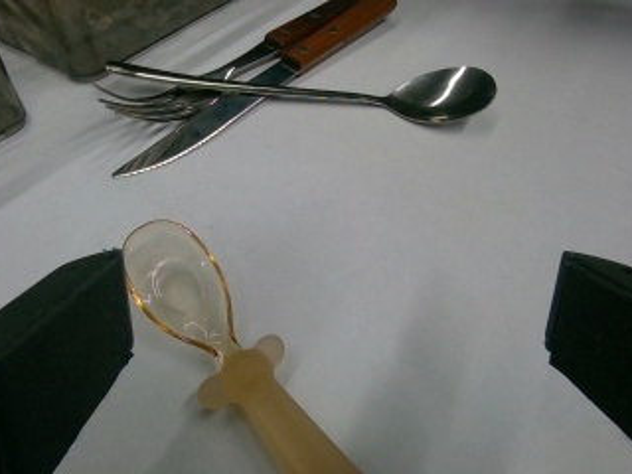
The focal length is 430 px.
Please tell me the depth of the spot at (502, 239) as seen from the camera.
17.2 cm

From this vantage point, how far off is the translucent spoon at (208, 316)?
13.5 cm

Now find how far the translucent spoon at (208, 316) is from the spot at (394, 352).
6.0 cm

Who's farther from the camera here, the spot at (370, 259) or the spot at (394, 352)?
the spot at (370, 259)

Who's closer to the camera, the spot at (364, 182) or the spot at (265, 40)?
the spot at (364, 182)

